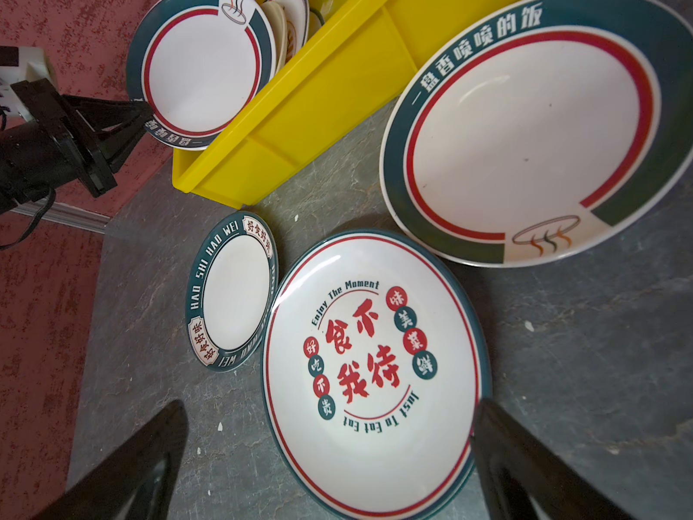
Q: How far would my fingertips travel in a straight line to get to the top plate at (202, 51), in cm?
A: 35.4
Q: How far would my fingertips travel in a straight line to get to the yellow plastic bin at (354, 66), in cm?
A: 23.9
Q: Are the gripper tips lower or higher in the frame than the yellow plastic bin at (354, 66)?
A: lower
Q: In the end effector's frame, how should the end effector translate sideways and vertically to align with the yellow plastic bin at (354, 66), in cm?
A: 2.2 to the right, 11.0 up
